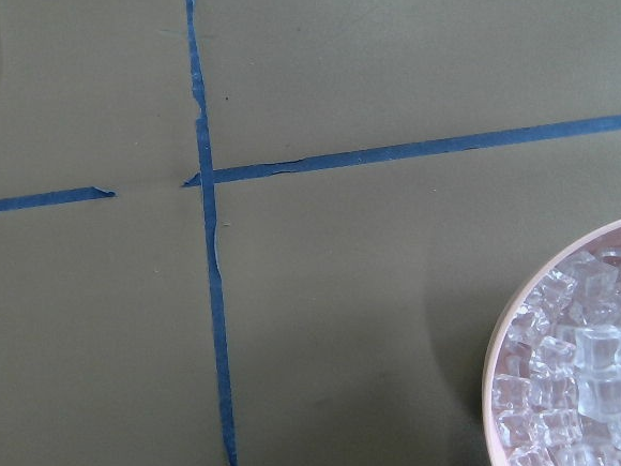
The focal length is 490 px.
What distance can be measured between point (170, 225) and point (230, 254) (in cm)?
5.2

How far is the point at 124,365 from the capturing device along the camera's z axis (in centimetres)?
37.2

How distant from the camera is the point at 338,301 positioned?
0.35 metres

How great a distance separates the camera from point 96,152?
381mm

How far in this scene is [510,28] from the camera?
34.8cm

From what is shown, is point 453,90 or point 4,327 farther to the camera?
point 4,327

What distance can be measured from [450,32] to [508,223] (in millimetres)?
141

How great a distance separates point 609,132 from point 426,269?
153 millimetres

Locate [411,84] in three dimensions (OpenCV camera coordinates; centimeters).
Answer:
(7.2, -10.7, 35.5)

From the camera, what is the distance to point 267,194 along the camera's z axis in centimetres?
36.4

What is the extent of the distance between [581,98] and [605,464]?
231 millimetres

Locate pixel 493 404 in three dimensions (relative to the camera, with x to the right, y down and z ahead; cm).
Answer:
(10.8, 10.1, 29.6)

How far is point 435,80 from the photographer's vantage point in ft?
1.16

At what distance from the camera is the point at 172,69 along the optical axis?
37.7 cm

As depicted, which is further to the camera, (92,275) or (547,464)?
(92,275)

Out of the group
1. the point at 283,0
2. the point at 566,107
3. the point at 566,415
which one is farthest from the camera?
the point at 283,0

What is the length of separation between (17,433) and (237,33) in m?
0.35

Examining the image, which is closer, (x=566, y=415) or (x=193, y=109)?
(x=566, y=415)

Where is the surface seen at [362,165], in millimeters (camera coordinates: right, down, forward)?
(37, -49, 357)

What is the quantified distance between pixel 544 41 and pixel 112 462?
1.431 ft

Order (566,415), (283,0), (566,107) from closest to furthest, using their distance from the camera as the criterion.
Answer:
(566,415), (566,107), (283,0)

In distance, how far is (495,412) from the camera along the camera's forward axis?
29.5 centimetres

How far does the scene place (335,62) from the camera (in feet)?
1.19
